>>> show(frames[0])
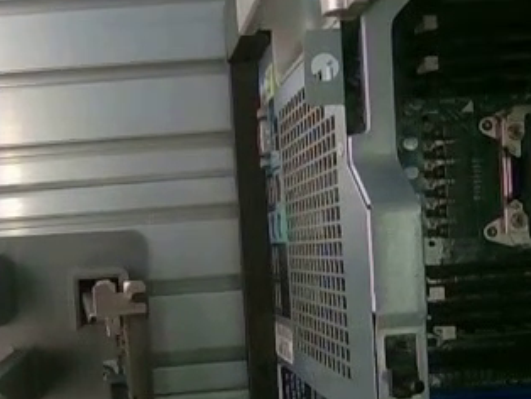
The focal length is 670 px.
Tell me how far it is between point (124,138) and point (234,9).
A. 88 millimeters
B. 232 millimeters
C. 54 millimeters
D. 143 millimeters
A. 88 millimeters
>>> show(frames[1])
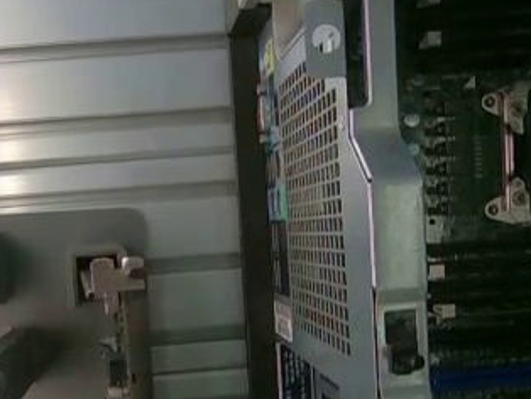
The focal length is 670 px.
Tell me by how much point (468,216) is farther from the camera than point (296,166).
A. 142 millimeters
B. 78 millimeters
B. 78 millimeters
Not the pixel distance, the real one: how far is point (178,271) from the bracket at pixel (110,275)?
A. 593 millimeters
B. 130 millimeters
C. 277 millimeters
B. 130 millimeters
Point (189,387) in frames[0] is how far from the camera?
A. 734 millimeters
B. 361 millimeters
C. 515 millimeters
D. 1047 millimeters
B. 361 millimeters
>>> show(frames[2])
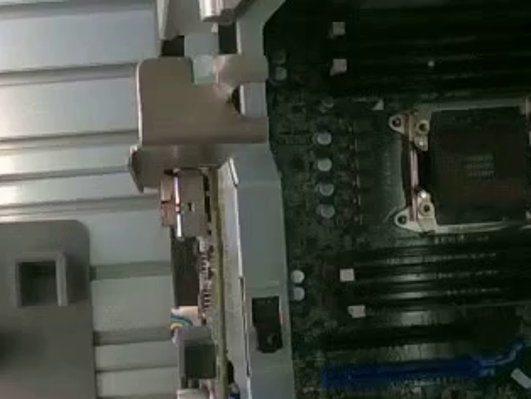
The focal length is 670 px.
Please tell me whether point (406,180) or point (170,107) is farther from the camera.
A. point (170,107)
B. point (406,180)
B. point (406,180)
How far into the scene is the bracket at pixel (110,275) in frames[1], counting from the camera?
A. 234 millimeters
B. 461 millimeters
A. 234 millimeters
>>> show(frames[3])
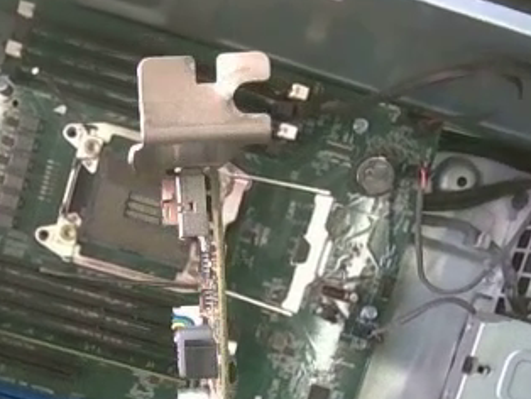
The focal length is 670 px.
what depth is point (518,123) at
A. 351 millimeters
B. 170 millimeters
A. 351 millimeters
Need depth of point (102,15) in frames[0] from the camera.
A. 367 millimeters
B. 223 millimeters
A. 367 millimeters
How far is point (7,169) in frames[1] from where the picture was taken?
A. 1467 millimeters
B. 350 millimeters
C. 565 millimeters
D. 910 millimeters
B. 350 millimeters
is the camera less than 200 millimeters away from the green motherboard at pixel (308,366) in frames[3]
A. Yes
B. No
B. No
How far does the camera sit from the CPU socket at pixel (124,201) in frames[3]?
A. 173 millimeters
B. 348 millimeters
B. 348 millimeters
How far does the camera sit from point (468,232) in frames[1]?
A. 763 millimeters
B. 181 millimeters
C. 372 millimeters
C. 372 millimeters
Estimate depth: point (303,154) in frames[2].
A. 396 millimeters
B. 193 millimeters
A. 396 millimeters
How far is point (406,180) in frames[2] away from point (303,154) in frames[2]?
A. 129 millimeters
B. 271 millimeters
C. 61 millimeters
C. 61 millimeters
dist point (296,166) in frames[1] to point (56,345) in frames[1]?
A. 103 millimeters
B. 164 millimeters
B. 164 millimeters
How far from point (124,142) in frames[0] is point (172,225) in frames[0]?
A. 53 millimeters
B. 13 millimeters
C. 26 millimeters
A. 53 millimeters
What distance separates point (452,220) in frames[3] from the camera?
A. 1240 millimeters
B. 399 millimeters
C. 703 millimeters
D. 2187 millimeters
B. 399 millimeters
